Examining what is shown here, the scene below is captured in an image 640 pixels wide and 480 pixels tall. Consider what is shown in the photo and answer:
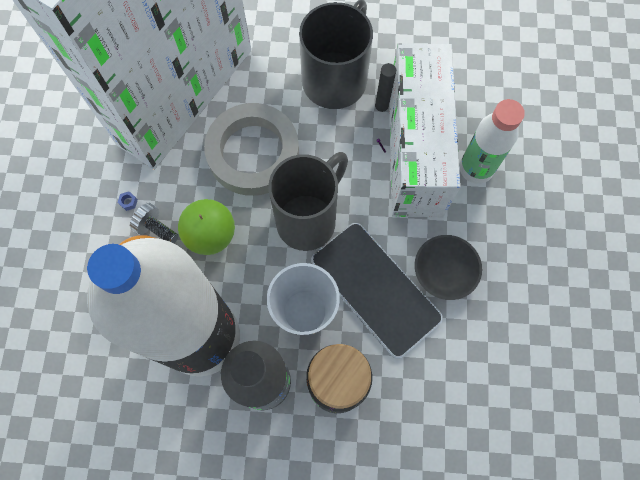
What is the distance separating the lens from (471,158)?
0.698 meters

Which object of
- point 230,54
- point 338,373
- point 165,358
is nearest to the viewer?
point 165,358

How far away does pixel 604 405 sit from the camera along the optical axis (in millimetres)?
661

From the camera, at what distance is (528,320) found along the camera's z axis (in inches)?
27.15

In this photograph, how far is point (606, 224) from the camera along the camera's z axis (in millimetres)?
725

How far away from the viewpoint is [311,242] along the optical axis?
2.248 ft

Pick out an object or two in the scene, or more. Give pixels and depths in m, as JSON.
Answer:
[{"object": "cup", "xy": [303, 298], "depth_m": 0.693}, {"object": "mug", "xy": [306, 196], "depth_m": 0.731}]

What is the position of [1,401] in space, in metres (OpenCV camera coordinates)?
(-0.351, 0.178, 0.663)

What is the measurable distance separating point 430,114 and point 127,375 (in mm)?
444

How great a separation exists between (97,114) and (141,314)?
339mm

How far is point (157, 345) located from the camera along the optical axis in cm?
44.8

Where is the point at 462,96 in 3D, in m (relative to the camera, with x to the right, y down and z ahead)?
(0.184, -0.185, 0.777)

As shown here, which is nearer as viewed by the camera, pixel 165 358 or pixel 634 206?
pixel 165 358

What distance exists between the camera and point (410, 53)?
686mm

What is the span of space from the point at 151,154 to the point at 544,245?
0.480 metres

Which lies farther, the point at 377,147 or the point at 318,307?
the point at 377,147

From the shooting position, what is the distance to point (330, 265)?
701 mm

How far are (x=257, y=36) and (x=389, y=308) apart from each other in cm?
40.4
